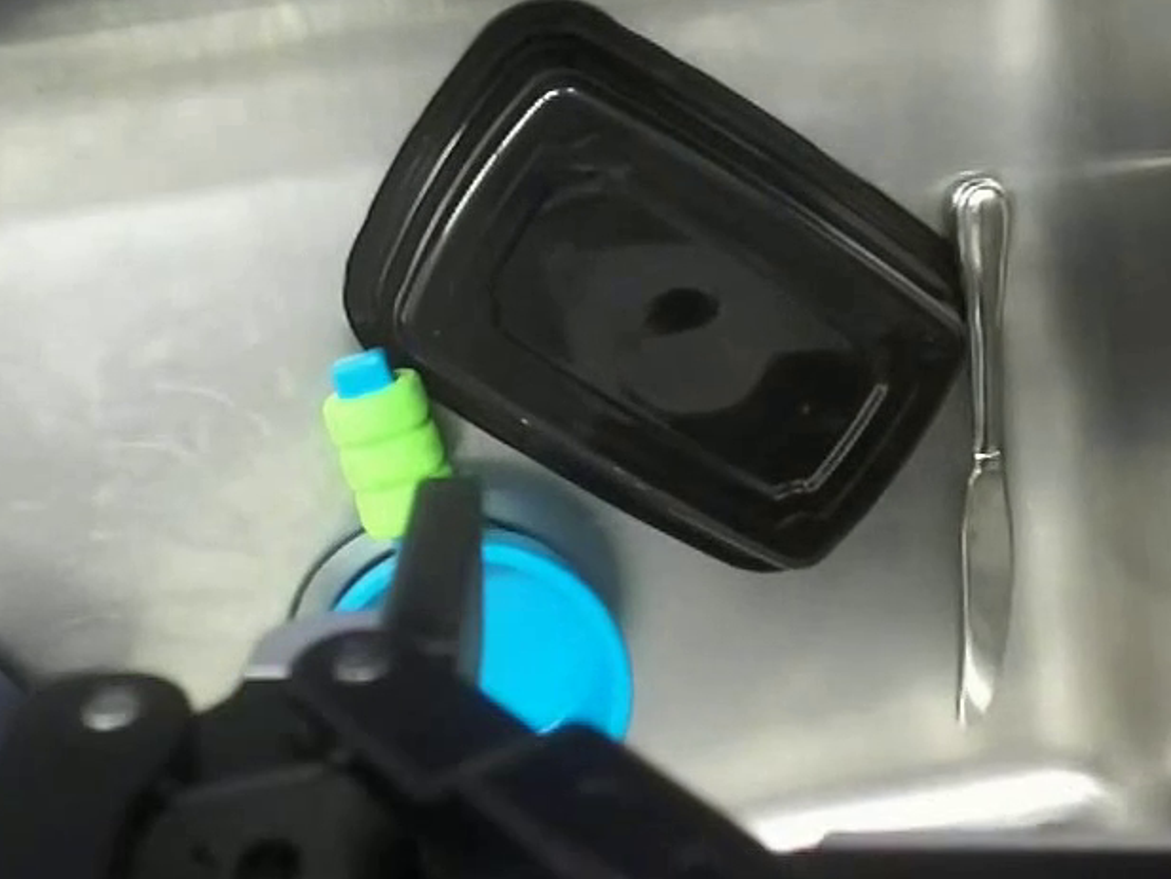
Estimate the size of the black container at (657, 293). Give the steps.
True span: about 20.6 cm
Opposite edges: (406, 139), (914, 444)
Span in the image = sqrt((914 - 406)^2 + (444 - 139)^2) = 593 px
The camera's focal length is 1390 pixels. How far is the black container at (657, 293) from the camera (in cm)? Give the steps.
Distance from the camera = focal length * true span / span in the image = 1390 * 20.6 / 593 = 48.3 cm
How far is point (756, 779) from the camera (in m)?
0.582
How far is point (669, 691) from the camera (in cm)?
56.7
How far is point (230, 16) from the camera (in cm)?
47.0
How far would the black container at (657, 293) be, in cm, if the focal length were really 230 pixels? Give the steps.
Distance from the camera = focal length * true span / span in the image = 230 * 20.6 / 593 = 8.0 cm
